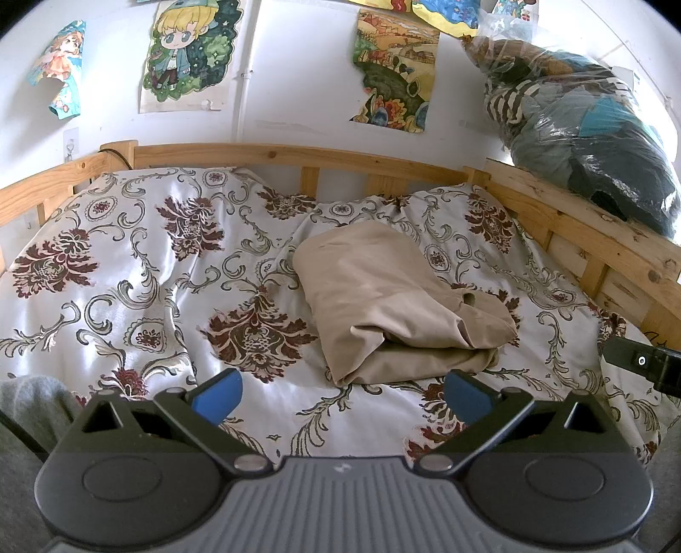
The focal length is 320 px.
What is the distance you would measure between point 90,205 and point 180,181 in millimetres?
216

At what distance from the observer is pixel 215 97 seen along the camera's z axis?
68.3 cm

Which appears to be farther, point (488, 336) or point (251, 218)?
point (251, 218)

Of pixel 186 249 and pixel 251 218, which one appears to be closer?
pixel 186 249

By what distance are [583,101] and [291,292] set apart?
772 mm

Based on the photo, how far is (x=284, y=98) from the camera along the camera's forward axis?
73.3 centimetres

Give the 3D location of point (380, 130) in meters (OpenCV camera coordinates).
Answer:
(0.108, -0.484, 0.840)

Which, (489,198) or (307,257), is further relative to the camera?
(489,198)

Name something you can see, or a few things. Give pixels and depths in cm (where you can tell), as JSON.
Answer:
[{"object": "grey cloth", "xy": [30, 400]}, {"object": "beige garment", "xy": [396, 297], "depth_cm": 38.3}, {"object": "patterned bedspread", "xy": [127, 263], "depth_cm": 40.2}, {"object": "wooden bed rail", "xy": [574, 226], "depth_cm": 58.5}]

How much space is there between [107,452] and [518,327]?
1.892 feet

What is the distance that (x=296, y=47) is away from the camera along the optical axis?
65.9cm

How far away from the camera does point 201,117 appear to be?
2.300 ft

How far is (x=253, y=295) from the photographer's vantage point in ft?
1.606

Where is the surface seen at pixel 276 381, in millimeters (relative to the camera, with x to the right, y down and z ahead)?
(-75, 97, 340)

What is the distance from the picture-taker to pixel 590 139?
461 mm

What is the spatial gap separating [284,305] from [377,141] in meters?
0.631

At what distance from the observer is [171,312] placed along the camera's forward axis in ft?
1.188

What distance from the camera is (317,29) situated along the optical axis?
0.640 m
